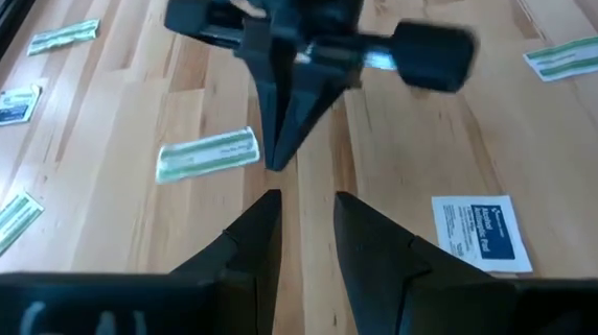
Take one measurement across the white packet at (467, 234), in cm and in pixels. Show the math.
Physical size ≈ 5.2 cm
Opposite edges: (437, 234), (521, 234)
Size in pixels = 521 − 437 = 84 px
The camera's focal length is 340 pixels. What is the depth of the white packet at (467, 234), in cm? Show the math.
Distance = focal length × physical size / size in pixels = 340 × 5.2 / 84 = 21.0 cm
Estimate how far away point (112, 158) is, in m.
0.31
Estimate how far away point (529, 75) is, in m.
0.28
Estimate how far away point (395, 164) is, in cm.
26.0
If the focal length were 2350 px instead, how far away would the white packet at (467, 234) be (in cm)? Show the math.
Distance = focal length × physical size / size in pixels = 2350 × 5.2 / 84 = 145.5 cm
